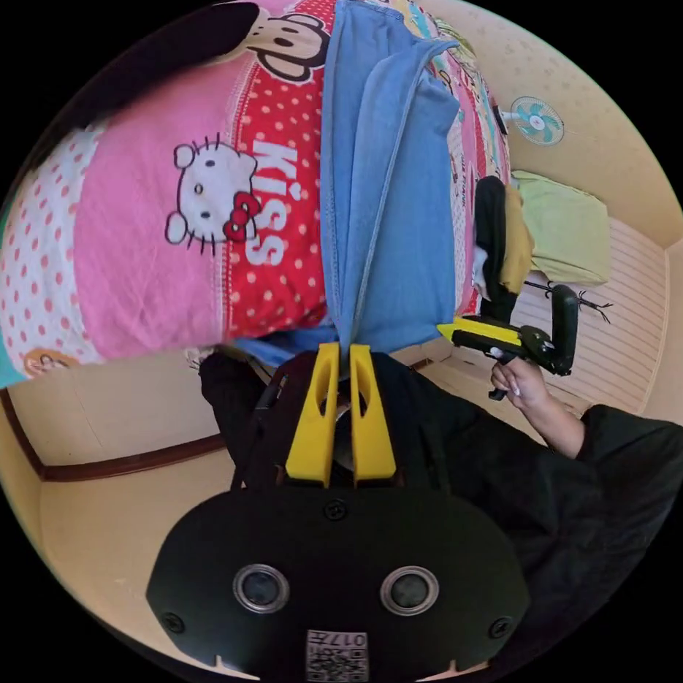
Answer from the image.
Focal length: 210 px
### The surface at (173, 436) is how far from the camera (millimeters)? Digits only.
706

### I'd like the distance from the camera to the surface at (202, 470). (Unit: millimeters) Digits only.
686

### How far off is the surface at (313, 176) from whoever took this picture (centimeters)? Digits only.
17

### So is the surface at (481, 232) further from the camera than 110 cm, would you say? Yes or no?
No.

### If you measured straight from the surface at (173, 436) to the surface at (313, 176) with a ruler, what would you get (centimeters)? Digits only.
111

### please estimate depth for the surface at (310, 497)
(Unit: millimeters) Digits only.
48

